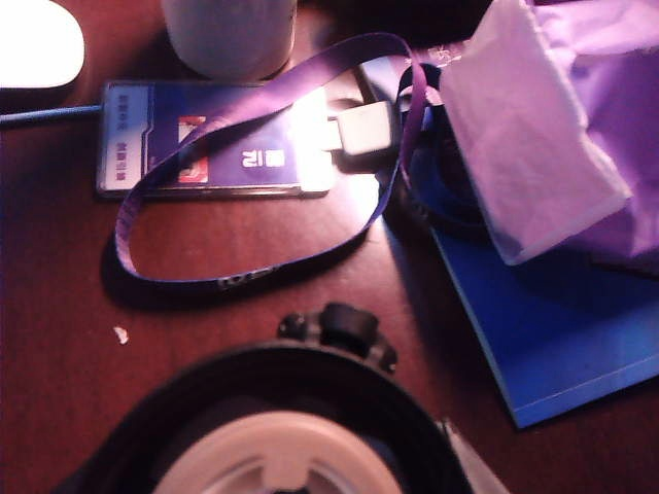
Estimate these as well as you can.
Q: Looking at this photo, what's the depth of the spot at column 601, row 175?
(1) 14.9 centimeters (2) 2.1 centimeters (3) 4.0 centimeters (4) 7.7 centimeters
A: (1)
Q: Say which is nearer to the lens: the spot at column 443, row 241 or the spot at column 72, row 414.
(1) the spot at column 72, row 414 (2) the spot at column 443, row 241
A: (1)
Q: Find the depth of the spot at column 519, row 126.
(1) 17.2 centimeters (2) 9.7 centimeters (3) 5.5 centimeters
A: (1)
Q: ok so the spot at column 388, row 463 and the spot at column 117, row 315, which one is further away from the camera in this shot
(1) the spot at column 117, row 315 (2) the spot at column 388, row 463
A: (1)
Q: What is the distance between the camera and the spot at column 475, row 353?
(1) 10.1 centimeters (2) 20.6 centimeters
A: (2)
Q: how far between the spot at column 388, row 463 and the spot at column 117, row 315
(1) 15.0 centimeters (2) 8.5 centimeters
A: (1)
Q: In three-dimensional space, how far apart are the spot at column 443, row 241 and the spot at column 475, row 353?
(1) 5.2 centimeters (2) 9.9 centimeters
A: (1)
